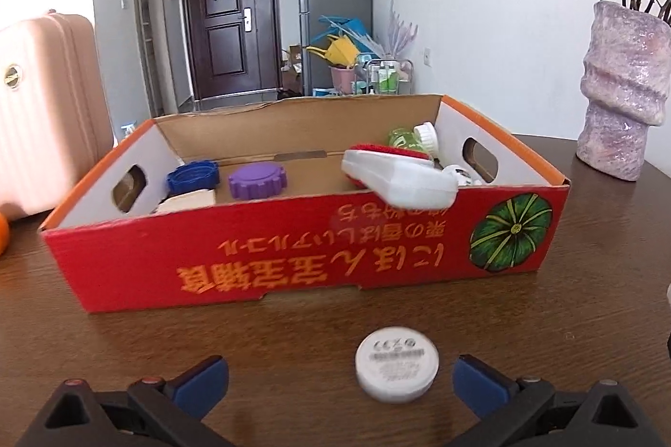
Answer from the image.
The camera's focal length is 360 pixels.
Operator: gripper aperture needed for the white round lid near (397,364)?
1) 1.6 in 2) 1.0 in
Robot: 1)
Operator: Estimate the distance between the camera and the white round lid near (397,364).
1) 22.5 in 2) 6.6 in 3) 41.6 in 4) 12.2 in
Robot: 2)
Operator: What is the depth value of the red cardboard box near (296,258)?
1) 7.6 in 2) 4.4 in
Robot: 1)
